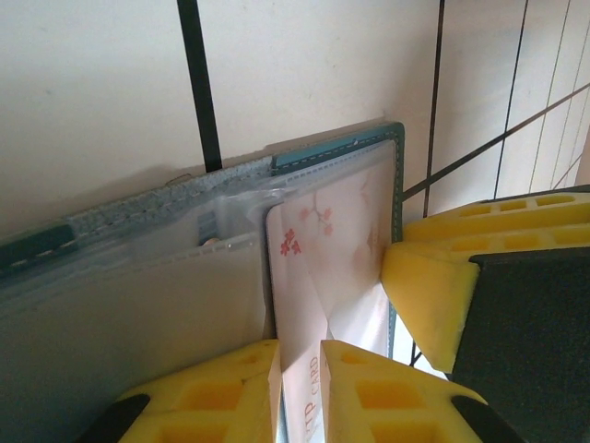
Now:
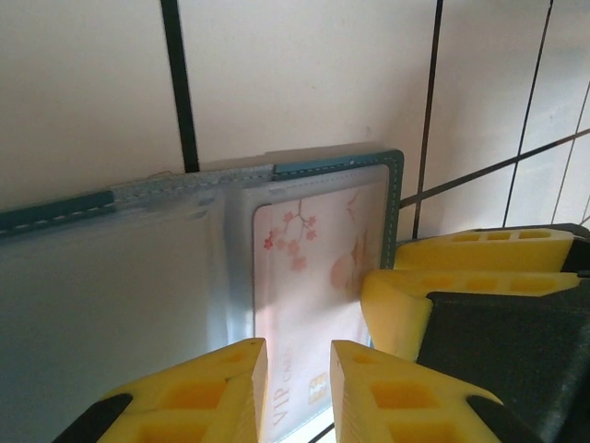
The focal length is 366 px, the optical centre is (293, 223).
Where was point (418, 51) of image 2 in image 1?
[426, 25]
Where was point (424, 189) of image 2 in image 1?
[432, 173]
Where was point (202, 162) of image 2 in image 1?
[224, 161]
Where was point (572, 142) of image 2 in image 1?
[543, 117]
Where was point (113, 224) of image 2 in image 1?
[129, 245]
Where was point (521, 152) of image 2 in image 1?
[507, 129]
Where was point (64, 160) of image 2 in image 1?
[64, 169]
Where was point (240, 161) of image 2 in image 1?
[263, 156]
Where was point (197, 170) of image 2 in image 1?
[219, 170]
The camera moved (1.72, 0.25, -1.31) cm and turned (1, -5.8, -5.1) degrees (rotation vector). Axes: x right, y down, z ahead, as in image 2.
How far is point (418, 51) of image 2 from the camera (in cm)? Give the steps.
Match in image 1: (426, 25)
Lens distortion: small
With the camera's turn undone = (426, 25) rotated by (-1, 5.8, 5.1) degrees = (486, 39)
Shift in x = 486 − 418 = 68 px
Pixels from centre = 486 − 293 = 193 px
Depth = (focal length × move right − pixels from centre × move ahead) / shift = (366 × 1.72 − 193 × (-1.31)) / 68 = (629.52 − (-252.83)) / 68 = 882.35 / 68 = 13.0 cm
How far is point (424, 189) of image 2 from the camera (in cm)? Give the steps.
Match in image 1: (432, 173)
Lens distortion: small
With the camera's turn undone = (432, 173) rotated by (-1, 5.8, 5.1) degrees = (480, 192)
Shift in x = 480 − 424 = 56 px
Pixels from centre = 480 − 293 = 187 px
Depth = (focal length × move right − pixels from centre × move ahead) / shift = (366 × 1.72 − 187 × (-1.31)) / 56 = (629.52 − (-244.97)) / 56 = 874.49 / 56 = 15.6 cm
